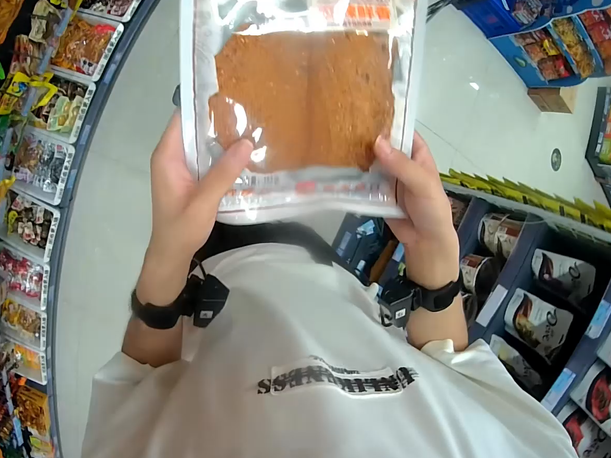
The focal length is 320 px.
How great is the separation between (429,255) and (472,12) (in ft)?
6.54

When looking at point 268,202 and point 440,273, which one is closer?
point 268,202

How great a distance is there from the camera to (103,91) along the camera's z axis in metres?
1.01

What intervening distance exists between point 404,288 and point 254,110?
244 mm

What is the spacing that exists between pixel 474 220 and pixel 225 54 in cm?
93.5

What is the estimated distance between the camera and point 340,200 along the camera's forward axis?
0.913 feet

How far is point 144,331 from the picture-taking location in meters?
0.29

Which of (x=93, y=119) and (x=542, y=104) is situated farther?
(x=542, y=104)

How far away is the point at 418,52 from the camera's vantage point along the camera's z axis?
0.23 meters

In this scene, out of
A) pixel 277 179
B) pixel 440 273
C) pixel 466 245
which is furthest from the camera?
pixel 466 245

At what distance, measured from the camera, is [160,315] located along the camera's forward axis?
0.960 ft

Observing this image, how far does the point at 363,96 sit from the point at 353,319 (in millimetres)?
208

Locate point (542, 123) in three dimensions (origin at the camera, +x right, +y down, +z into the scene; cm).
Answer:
(178.6, -82.5, 182.6)

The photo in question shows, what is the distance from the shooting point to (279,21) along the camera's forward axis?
0.19 meters

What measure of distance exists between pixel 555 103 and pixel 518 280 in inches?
70.98

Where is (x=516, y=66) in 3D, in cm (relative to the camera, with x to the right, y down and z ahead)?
(139.8, -110.9, 158.5)

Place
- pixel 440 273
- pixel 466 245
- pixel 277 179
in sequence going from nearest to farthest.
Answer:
pixel 277 179 < pixel 440 273 < pixel 466 245

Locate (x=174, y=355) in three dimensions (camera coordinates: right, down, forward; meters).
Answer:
(-0.159, 0.151, 0.341)

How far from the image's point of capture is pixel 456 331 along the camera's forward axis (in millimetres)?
371

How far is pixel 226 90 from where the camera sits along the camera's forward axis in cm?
20.9

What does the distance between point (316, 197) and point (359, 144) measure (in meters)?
0.06

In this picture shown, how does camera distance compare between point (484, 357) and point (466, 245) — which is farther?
point (466, 245)

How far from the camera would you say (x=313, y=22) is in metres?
0.20
